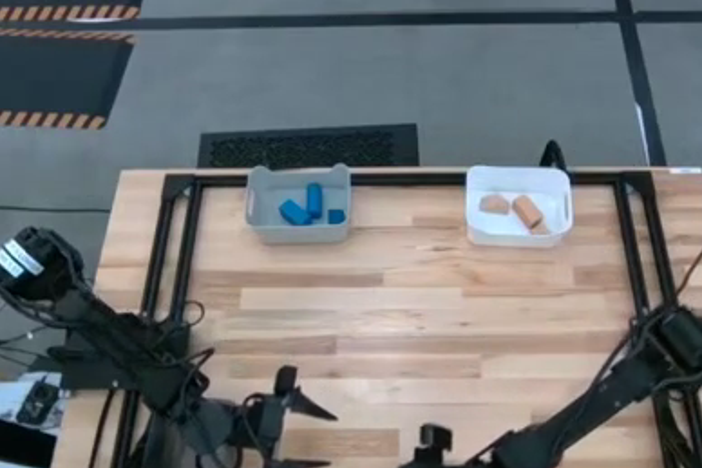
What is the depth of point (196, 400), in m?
0.78
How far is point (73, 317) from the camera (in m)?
0.68
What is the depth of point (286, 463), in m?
0.80
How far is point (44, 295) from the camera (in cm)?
72.0
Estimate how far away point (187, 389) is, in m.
0.80
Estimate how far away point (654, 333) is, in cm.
69.0
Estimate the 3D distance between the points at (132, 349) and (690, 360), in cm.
68.3
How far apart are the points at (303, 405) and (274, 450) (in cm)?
7.4
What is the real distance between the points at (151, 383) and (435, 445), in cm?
40.5
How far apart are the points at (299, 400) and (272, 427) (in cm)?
8.3
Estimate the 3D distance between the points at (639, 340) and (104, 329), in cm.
64.6
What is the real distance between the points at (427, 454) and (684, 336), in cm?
39.4
